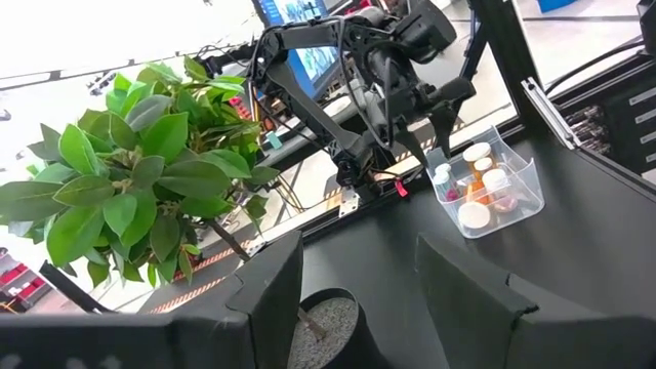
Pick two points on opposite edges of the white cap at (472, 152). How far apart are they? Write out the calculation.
Physical size ≈ 4.7 cm
Edges: (463, 157), (490, 145)
Apparent size = √((490 − 463)² + (157 − 145)²) = 30 px
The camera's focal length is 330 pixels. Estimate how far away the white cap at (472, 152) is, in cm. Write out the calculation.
Distance from the camera = focal length × physical size ÷ apparent size = 330 × 4.7 ÷ 30 = 51.7 cm
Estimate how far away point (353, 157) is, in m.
0.71
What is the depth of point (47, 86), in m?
2.99
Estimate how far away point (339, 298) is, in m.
0.43
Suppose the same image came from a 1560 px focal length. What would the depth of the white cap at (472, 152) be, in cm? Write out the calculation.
Distance from the camera = focal length × physical size ÷ apparent size = 1560 × 4.7 ÷ 30 = 244.4 cm
